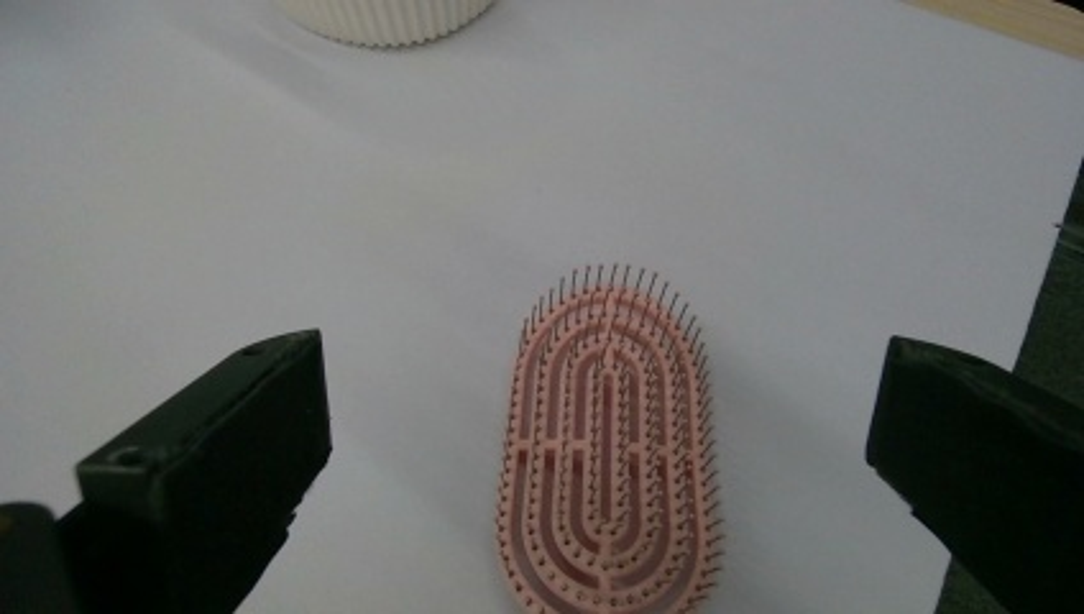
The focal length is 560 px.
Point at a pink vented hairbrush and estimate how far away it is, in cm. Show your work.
Pixel: (607, 505)
Edges: (507, 440), (709, 440)
Span in the image = 709 - 507 = 202 px
Physical span: about 7.1 cm
Depth = focal length * physical span / span in the image = 560 * 7.1 / 202 = 19.7 cm
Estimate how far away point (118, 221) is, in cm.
25.6
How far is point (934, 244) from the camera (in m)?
0.240
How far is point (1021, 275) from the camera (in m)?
0.231
